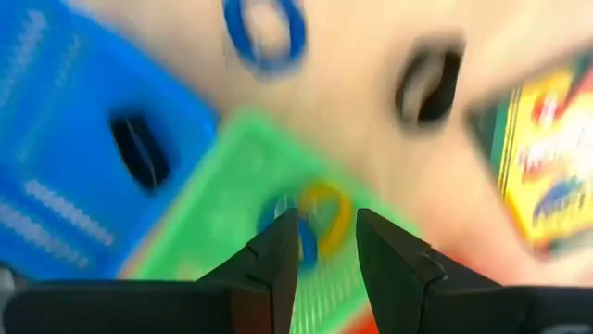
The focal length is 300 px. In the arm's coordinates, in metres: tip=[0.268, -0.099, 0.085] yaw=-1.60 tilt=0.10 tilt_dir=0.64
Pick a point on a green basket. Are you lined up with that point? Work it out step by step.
Green basket: pixel (256, 163)
Spot straight below the gripper: (323, 160)
Offset right in the picture ≈ -0.045 m
Offset up in the picture ≈ -0.002 m
Picture right, in the arm's axes = (cos(yaw), sin(yaw)) = (cos(-1.60), sin(-1.60)) = (-0.029, -1.000)
Picture up, in the arm's axes = (-sin(yaw), cos(yaw)) = (1.000, -0.029)
Move = offset right × picture right + offset up × picture up = -0.045 × (-0.029, -1.000) + (-0.002) × (1.000, -0.029) = (-0.001, 0.045) m
New position = tip + move = (0.268, -0.099) + (-0.001, 0.045) = (0.267, -0.054) m
Length of the move = √((-0.001)² + 0.045²) = 0.045 m
Lined up (within 0.02 m)? 0.045 ≥ 0.02, so no
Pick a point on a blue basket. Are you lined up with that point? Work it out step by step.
Blue basket: pixel (94, 103)
Spot straight below the gripper: (323, 160)
Offset right in the picture ≈ -0.153 m
Offset up in the picture ≈ 0.039 m
Picture right, in the arm's axes = (cos(yaw), sin(yaw)) = (cos(-1.60), sin(-1.60)) = (-0.029, -1.000)
Picture up, in the arm's axes = (-sin(yaw), cos(yaw)) = (1.000, -0.029)
Move = offset right × picture right + offset up × picture up = -0.153 × (-0.029, -1.000) + 0.039 × (1.000, -0.029) = (0.043, 0.152) m
New position = tip + move = (0.268, -0.099) + (0.043, 0.152) = (0.311, 0.053) m
Length of the move = √(0.043² + 0.152²) = 0.158 m
Lined up (within 0.02 m)? 0.158 ≥ 0.02, so no
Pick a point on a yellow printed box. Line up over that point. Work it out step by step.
Yellow printed box: pixel (534, 128)
Spot straight below the gripper: (323, 160)
Offset right in the picture ≈ 0.129 m
Offset up in the picture ≈ 0.023 m
Picture right, in the arm's axes = (cos(yaw), sin(yaw)) = (cos(-1.60), sin(-1.60)) = (-0.029, -1.000)
Picture up, in the arm's axes = (-sin(yaw), cos(yaw)) = (1.000, -0.029)
Move = offset right × picture right + offset up × picture up = 0.129 × (-0.029, -1.000) + 0.023 × (1.000, -0.029) = (0.019, -0.130) m
New position = tip + move = (0.268, -0.099) + (0.019, -0.130) = (0.287, -0.229) m
Length of the move = √(0.019² + (-0.130)²) = 0.131 m
Lined up before the move (within 0.02 m)? 0.131 ≥ 0.02, so no
